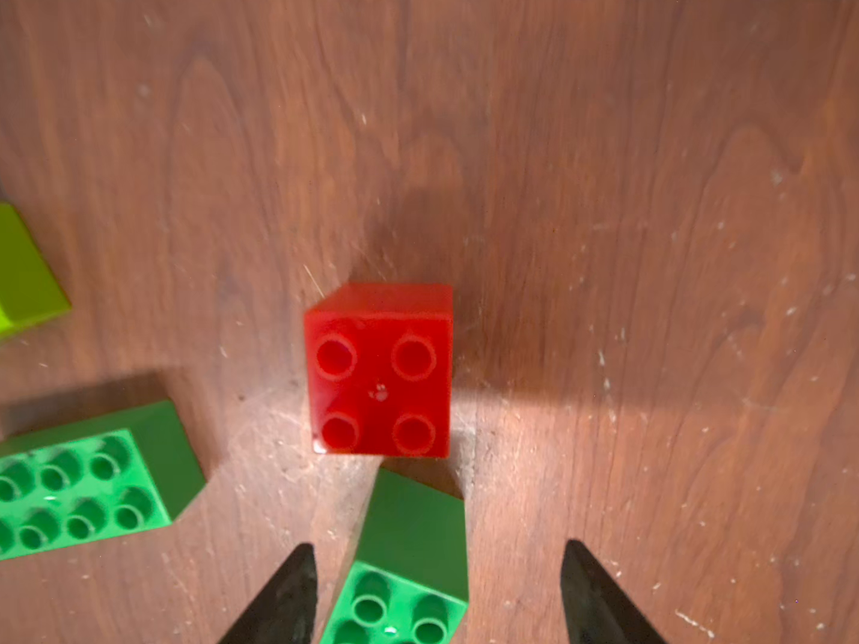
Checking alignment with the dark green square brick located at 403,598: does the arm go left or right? left
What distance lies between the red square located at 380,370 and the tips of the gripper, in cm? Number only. 4.7
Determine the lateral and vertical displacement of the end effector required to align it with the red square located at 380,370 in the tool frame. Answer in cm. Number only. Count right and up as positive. -1.4, 4.3
